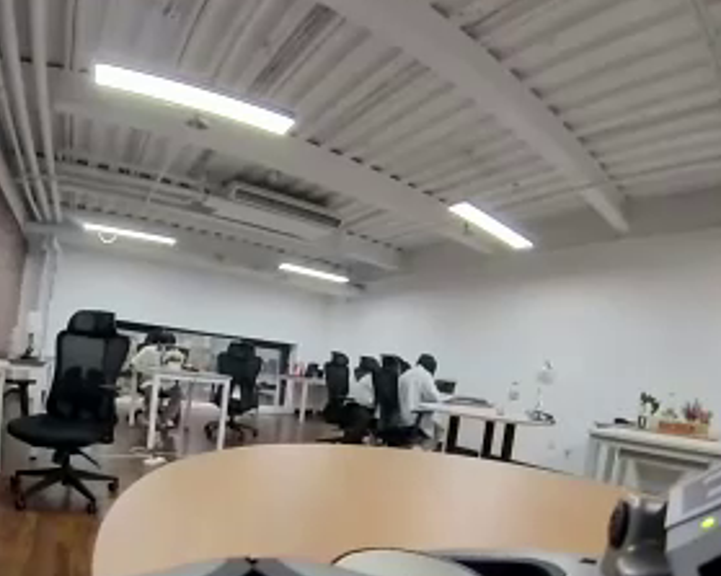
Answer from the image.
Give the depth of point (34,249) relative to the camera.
Roughly 3.50 meters from the viewpoint.
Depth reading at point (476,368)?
Maybe 4.56 meters.
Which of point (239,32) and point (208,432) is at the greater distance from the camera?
Point (208,432) is further.
